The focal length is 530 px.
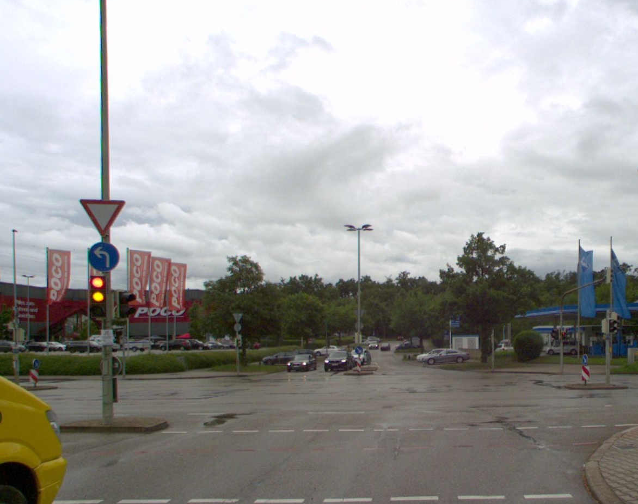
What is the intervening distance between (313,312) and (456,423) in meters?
58.7

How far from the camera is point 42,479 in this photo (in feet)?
13.6

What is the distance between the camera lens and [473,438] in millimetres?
8476

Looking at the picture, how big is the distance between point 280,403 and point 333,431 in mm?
6482

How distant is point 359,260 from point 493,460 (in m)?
31.5

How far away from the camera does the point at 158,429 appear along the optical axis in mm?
11211

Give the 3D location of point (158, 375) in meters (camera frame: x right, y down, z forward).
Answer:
(-10.96, 8.78, 39.56)

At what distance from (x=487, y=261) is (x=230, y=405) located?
3223cm

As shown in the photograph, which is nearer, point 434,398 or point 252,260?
point 434,398

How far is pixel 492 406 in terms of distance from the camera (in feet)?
43.7

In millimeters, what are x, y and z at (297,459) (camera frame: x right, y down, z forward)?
(-293, 2888, 7349)

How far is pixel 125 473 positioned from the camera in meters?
6.98

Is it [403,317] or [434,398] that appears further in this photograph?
[403,317]

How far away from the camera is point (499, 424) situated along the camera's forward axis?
32.8 feet

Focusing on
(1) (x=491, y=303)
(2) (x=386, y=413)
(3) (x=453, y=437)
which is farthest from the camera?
(1) (x=491, y=303)

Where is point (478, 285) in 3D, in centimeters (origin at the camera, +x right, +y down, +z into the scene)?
(1304, 254, 4159)

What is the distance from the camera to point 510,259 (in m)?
42.4

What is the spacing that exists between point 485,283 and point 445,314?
705 centimetres

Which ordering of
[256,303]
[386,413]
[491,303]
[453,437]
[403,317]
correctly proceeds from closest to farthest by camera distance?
[453,437] < [386,413] < [491,303] < [256,303] < [403,317]

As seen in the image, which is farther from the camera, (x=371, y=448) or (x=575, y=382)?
(x=575, y=382)

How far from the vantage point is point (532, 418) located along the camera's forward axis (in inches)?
424

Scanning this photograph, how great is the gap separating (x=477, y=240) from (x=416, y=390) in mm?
27547

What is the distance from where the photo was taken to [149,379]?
36941 mm
